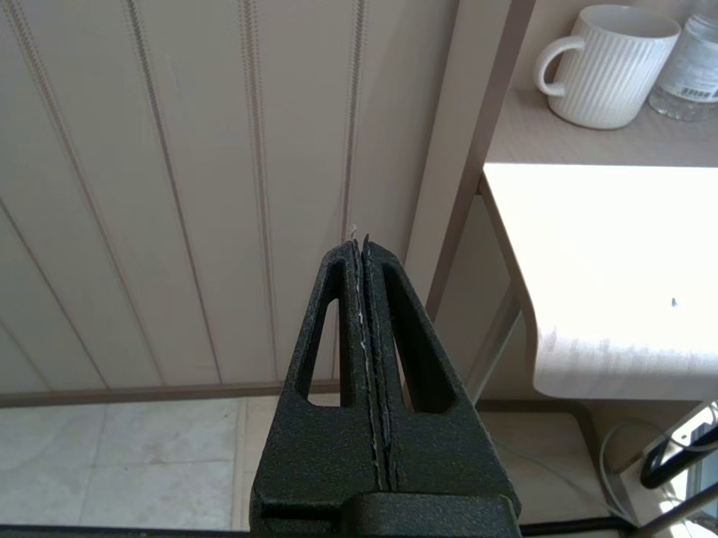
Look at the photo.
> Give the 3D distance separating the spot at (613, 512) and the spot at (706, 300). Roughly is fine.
0.84 m.
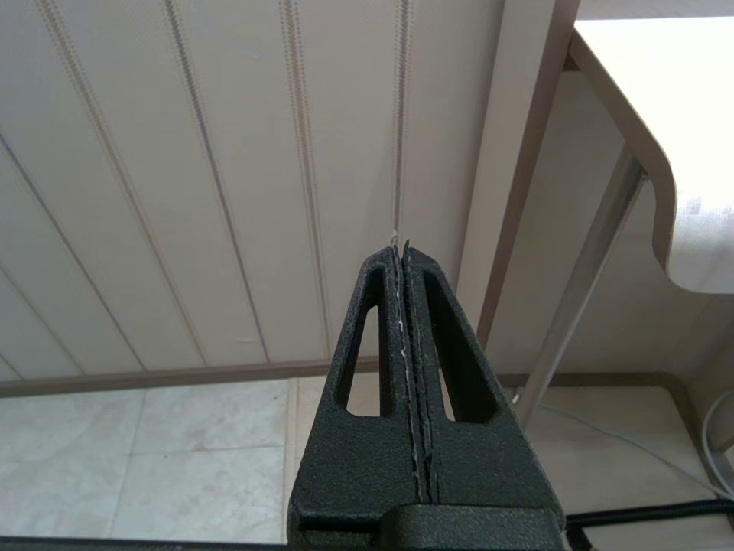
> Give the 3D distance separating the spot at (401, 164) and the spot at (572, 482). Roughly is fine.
0.66 m.
